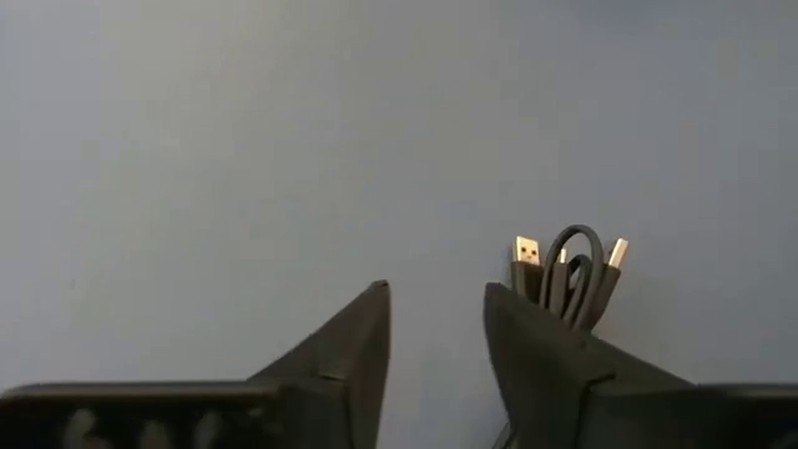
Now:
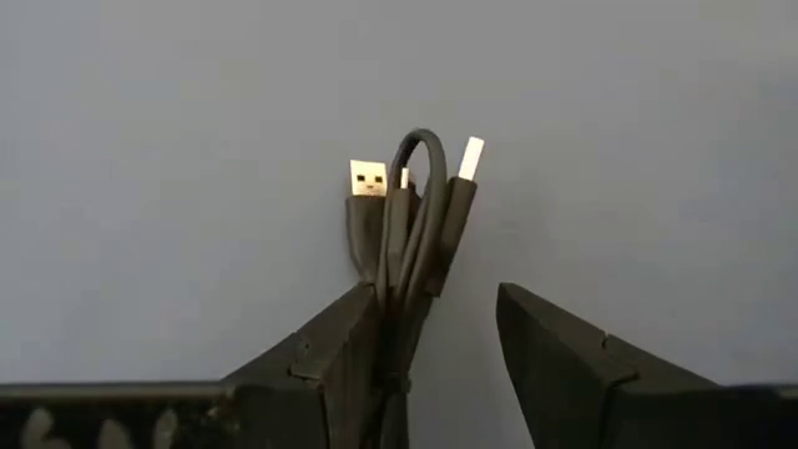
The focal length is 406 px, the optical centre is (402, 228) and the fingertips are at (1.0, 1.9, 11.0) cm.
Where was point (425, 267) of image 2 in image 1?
[583, 325]
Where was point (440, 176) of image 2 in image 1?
[599, 258]
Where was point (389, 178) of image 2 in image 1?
[548, 254]
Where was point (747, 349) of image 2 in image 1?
out of view
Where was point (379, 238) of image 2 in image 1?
[538, 296]
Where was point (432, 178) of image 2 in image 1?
[593, 258]
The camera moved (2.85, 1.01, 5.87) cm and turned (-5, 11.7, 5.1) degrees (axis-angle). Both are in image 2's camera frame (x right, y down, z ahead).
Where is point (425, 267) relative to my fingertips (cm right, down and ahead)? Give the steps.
In image 1: (583, 325)
Lens distortion: small
Corrected for the turn = (583, 325) rotated by (5, -11.7, -5.1) degrees = (495, 271)
Disparity in x = 495 - 425 = 70 px
Pixels from centre = 495 - 402 = 93 px
Depth = (focal length · move right - pixels from centre · move ahead) / disparity = (406 · 2.85 - 93 · 5.87) / 70 = (1157.1 - 545.91) / 70 = 611.19 / 70 = 8.7 cm
Right of the camera = (x - centre x) · depth / focal length = (425 - 402) · 8.7 / 406 = 0.5 cm
Down from the camera = (y - centre y) · depth / focal length = (267 - 228) · 8.7 / 406 = 0.8 cm
From the fingertips = (right, down, depth) - fingertips = (0.5, 0.8, 8.7) - (1.0, 1.9, 11.0) = (-0.5, -1.1, -2.3) cm
Between the fingers? maybe
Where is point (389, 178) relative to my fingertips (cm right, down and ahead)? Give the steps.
In image 1: (548, 254)
Lens distortion: small
Corrected for the turn = (548, 254) rotated by (5, -11.7, -5.1) degrees = (460, 209)
Disparity in x = 460 - 389 = 71 px
Pixels from centre = 460 - 402 = 58 px
Depth = (focal length · move right - pixels from centre · move ahead) / disparity = (406 · 2.85 - 58 · 5.87) / 71 = (1157.1 - 340.46) / 71 = 816.64 / 71 = 11.5 cm
Right of the camera = (x - centre x) · depth / focal length = (389 - 402) · 11.5 / 406 = -0.4 cm
Down from the camera = (y - centre y) · depth / focal length = (178 - 228) · 11.5 / 406 = -1.4 cm
From the fingertips = (right, down, depth) - fingertips = (-0.4, -1.4, 11.5) - (1.0, 1.9, 11.0) = (-1.4, -3.3, 0.5) cm
Between the fingers? no
